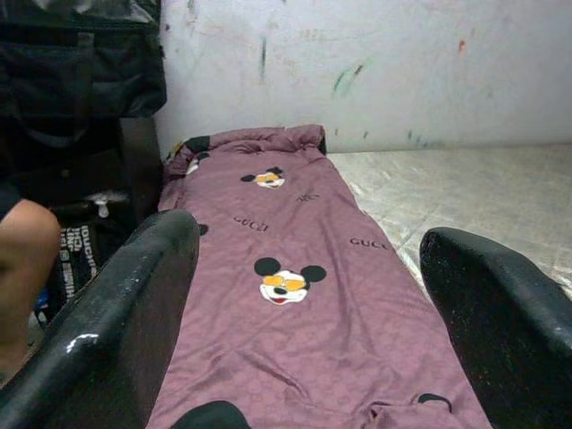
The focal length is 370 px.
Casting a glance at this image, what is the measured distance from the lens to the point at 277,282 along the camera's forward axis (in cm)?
69.9

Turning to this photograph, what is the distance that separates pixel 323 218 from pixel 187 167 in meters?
0.59

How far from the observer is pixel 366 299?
64.2 centimetres

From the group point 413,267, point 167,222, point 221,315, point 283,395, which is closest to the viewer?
point 167,222

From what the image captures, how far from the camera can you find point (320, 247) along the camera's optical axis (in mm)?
797

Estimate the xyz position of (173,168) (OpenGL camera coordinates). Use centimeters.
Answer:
(-40.7, 15.5, -130.0)

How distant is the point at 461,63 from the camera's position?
54.11 inches

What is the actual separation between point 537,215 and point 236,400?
36.59 inches

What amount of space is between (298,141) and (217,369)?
91.6 centimetres

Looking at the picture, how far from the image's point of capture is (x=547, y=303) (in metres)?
0.06

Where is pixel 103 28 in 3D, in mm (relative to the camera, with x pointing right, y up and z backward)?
(-422, 420, -832)

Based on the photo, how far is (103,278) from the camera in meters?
0.07

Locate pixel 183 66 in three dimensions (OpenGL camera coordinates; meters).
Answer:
(-0.357, 0.499, -1.249)

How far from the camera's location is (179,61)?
124.0cm

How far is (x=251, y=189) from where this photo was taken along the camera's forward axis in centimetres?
104.6

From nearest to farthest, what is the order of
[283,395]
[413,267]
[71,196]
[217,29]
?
[283,395], [413,267], [71,196], [217,29]

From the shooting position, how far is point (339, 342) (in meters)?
0.56

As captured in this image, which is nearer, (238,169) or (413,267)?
(413,267)

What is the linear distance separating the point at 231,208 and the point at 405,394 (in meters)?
0.62

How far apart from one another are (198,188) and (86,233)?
354 millimetres

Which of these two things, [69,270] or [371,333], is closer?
[371,333]

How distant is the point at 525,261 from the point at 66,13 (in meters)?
1.02

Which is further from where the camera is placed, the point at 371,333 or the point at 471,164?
the point at 471,164
